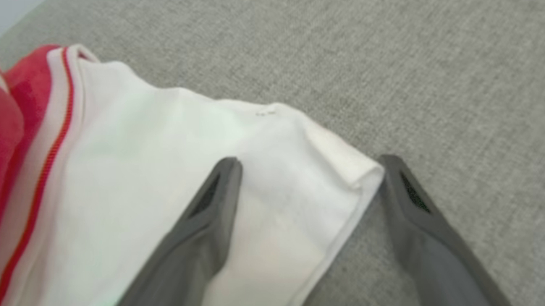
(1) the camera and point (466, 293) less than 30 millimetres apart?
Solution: No.
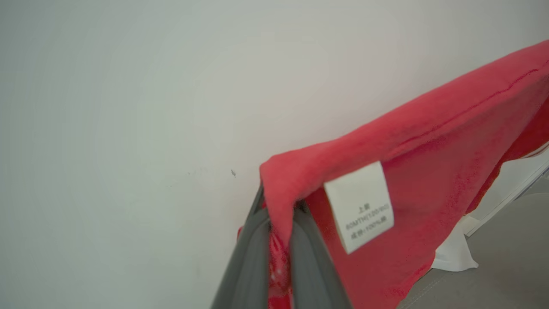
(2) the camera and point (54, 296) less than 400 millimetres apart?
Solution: Yes.
